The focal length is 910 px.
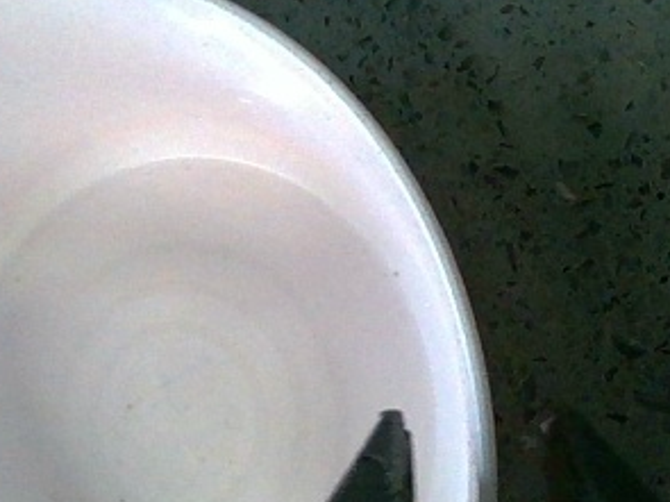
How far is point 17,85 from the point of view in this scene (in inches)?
5.00

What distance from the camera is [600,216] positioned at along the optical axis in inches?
4.98

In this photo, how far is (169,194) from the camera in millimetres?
144

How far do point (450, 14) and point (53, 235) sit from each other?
0.07 metres

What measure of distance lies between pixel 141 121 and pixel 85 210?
21 mm

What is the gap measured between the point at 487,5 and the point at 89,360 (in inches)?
3.27

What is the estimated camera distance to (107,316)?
0.14 meters

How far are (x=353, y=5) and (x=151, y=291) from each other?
0.180 ft

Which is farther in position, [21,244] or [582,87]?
[21,244]

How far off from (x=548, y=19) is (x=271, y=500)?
0.271ft

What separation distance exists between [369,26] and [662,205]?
0.05 m

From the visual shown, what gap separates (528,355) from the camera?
12.8 centimetres

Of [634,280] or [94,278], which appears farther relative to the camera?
[94,278]

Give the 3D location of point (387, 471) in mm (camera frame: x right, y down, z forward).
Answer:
(5, 20, 84)

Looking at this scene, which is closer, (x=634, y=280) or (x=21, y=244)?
(x=634, y=280)

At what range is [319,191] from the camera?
0.14 metres

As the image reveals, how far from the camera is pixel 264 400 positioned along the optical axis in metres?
0.14

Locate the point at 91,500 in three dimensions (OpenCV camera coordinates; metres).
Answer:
(-0.038, 0.039, 0.145)

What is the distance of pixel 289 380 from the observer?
13.5 centimetres

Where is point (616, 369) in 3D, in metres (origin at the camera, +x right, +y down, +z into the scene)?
(0.039, 0.016, 0.124)

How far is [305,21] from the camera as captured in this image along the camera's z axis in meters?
0.14
